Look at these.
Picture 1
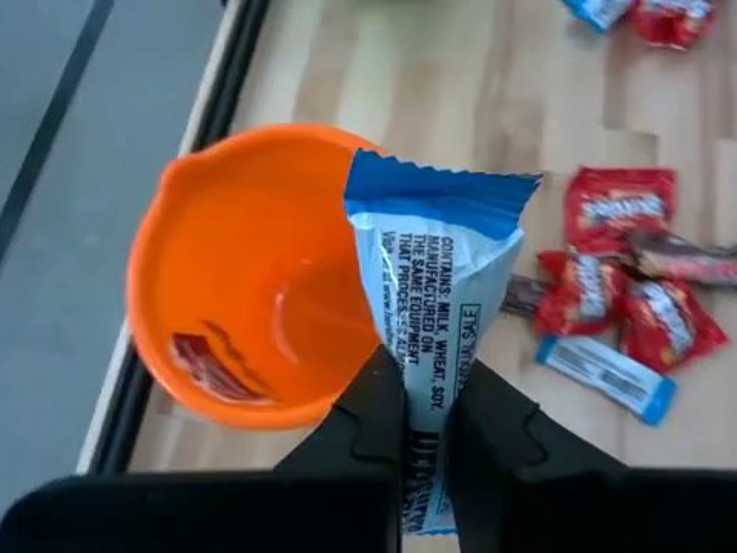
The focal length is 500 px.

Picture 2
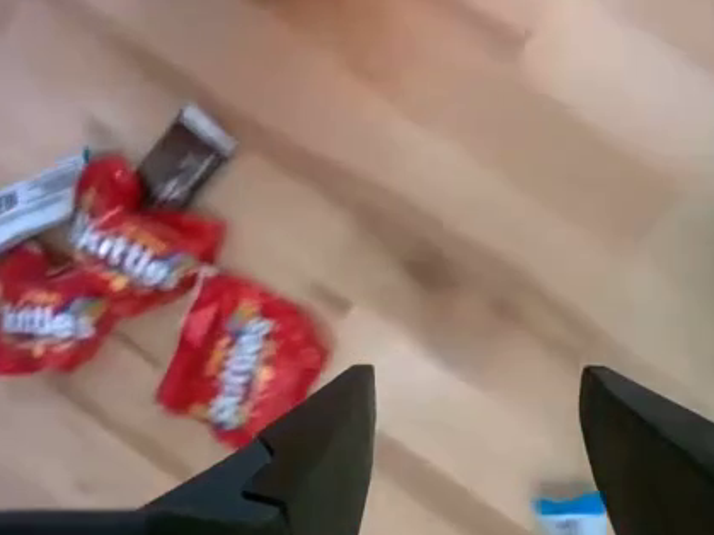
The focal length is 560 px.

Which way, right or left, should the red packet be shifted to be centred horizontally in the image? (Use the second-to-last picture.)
Left

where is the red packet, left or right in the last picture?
Left

